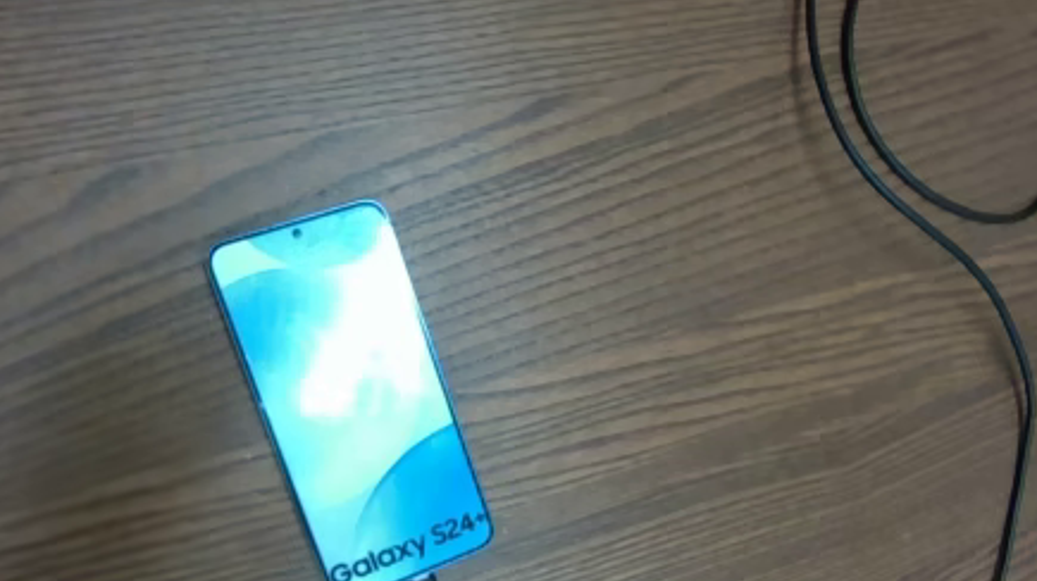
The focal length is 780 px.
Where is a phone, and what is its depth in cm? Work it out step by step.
Position in the image: (311, 279)
Opposite edges: (291, 222), (414, 575)
Size in the image = sqrt((414 - 291)**2 + (575 - 222)**2) = 374 px
Physical size ~ 15.5 cm
Depth = focal length * physical size / size in the image = 780 * 15.5 / 374 = 32.3 cm
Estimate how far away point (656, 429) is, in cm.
37.4
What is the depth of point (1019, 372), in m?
0.445
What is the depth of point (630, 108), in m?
0.365
